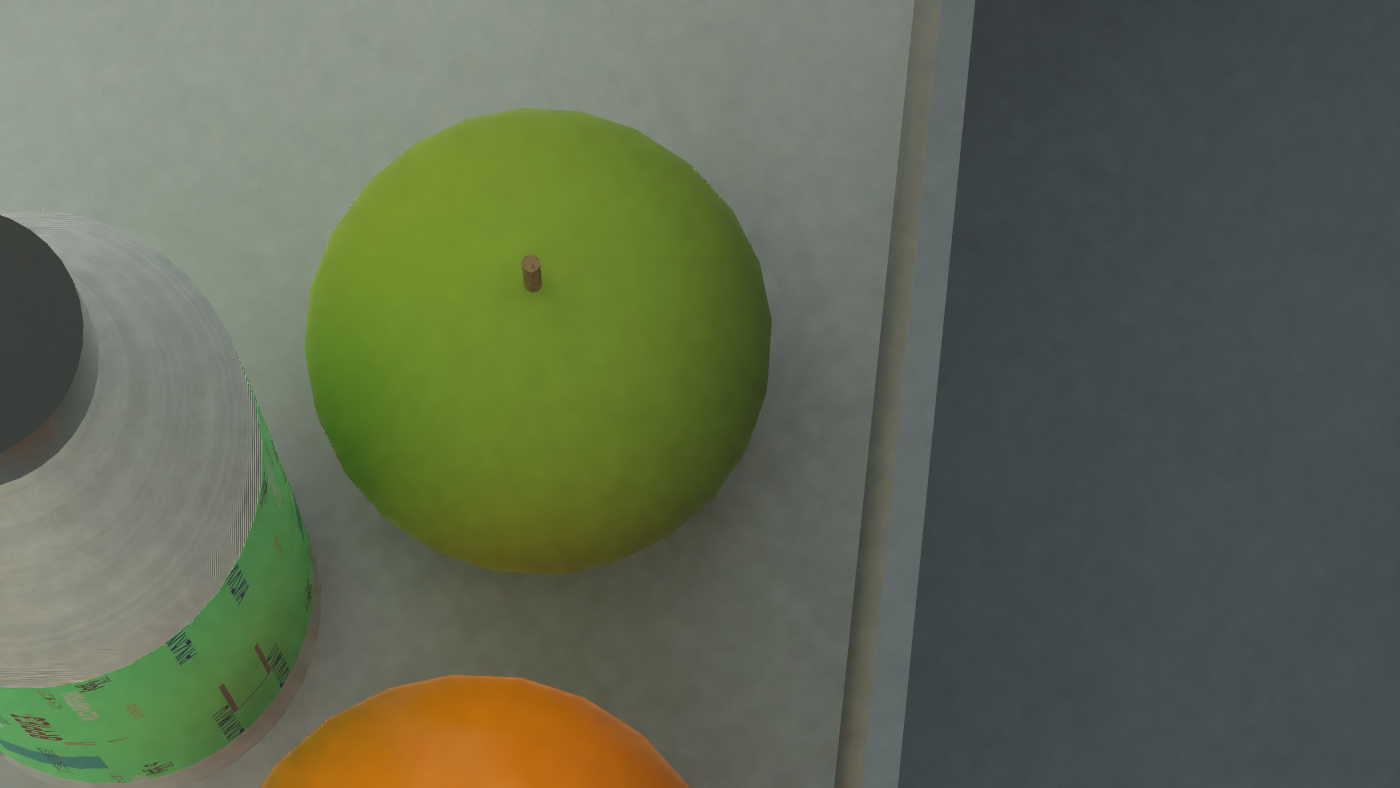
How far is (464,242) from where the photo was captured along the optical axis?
55.8 centimetres

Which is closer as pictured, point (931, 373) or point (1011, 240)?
point (931, 373)

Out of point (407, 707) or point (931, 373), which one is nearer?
point (931, 373)

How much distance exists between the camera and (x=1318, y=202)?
2.037 ft

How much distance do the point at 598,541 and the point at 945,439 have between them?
0.068 metres

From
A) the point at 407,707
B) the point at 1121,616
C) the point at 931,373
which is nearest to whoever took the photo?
the point at 931,373

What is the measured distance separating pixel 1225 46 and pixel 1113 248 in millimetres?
37

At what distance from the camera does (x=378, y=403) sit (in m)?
0.561

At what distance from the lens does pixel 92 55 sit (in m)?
0.628

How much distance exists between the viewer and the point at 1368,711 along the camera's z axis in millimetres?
602

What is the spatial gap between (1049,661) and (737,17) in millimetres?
113

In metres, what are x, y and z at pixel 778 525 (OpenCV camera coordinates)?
(0.012, 0.020, 0.611)

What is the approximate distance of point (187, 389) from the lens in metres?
0.489

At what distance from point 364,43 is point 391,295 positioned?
0.081m

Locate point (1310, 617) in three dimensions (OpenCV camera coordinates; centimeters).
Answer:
(9.2, 3.4, 60.5)

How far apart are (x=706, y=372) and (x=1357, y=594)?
0.112 metres

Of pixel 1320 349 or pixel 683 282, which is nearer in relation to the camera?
pixel 683 282

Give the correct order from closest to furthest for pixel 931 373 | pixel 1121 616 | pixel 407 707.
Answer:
pixel 931 373
pixel 407 707
pixel 1121 616

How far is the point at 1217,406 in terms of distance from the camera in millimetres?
613

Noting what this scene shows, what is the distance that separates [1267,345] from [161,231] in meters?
0.171

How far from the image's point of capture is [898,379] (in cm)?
51.1

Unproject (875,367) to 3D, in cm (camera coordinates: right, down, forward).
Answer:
(2.7, -0.4, 61.7)

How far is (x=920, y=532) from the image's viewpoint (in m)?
0.488
